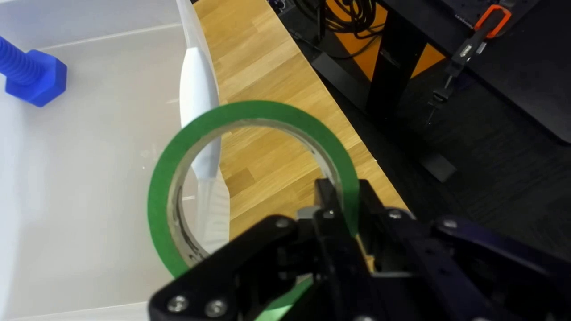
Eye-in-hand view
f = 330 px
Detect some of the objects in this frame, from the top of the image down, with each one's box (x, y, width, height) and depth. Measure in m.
black table: [365, 0, 206, 143]; 0.433 m
clear plastic bin: [0, 0, 229, 320]; 0.260 m
black orange clamp: [426, 4, 86, 121]; 0.429 m
blue plastic bolt: [0, 37, 67, 70]; 0.267 m

